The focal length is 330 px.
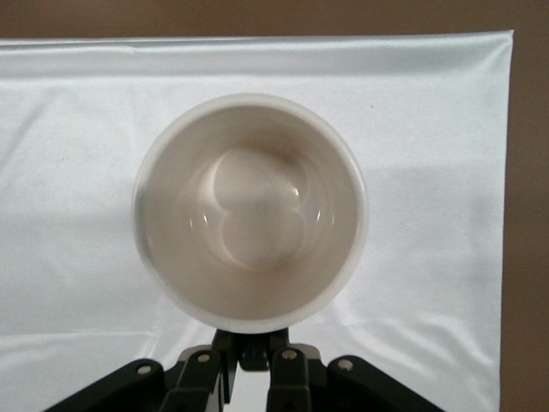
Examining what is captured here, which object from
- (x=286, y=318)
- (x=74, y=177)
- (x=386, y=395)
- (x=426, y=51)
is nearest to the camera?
(x=386, y=395)

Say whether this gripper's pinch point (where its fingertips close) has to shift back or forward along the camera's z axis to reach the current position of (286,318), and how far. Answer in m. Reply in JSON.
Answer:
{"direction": "back", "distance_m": 0.021}

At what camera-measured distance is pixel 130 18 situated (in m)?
0.380

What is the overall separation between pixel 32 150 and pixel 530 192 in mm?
584

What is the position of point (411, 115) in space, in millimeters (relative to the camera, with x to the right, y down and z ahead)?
(152, -104, 372)

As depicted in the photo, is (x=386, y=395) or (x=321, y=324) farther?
(x=321, y=324)

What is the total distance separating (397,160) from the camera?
0.377 m

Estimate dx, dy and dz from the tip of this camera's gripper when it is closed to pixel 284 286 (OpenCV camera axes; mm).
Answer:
(15, -17, 14)

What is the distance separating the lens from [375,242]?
15.11 inches

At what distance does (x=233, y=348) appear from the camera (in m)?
0.136

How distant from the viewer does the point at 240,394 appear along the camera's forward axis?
15.86 inches

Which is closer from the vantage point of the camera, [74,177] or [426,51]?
[426,51]

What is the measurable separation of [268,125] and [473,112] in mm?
308

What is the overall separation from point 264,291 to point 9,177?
396 millimetres

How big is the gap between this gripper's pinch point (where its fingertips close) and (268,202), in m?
0.071

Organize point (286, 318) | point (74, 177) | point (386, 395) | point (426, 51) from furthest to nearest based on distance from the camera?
1. point (74, 177)
2. point (426, 51)
3. point (286, 318)
4. point (386, 395)

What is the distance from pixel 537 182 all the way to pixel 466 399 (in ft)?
0.872

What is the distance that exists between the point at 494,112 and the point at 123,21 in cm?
43.5

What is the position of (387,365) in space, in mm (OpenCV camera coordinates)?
(132, 188, 392)

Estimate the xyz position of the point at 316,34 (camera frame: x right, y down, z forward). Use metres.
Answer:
(0.044, -0.194, 0.372)

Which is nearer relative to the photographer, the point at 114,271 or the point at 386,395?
the point at 386,395

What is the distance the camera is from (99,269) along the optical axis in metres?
0.400

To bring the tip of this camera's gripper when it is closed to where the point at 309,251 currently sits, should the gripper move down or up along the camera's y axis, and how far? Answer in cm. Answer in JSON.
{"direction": "up", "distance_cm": 3.4}

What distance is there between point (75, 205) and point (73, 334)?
160 mm

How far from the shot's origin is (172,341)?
402 millimetres

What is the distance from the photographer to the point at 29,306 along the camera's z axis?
0.407 meters

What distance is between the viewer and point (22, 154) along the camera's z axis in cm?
39.4
